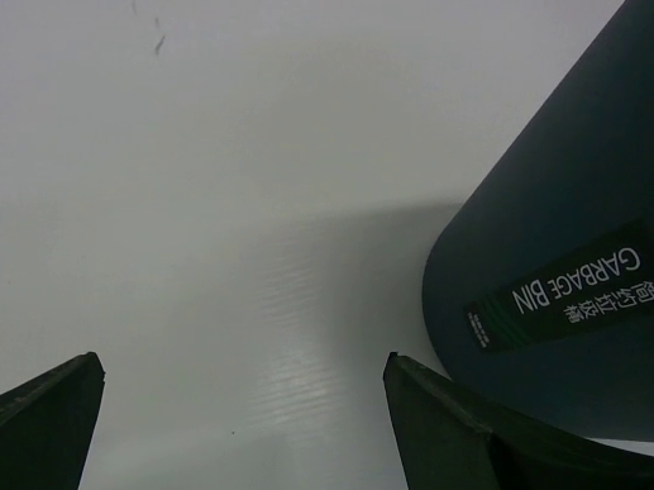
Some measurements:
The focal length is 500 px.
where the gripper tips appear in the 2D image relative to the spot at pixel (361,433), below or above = above
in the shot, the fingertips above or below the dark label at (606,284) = below
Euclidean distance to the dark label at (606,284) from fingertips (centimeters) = 11.5
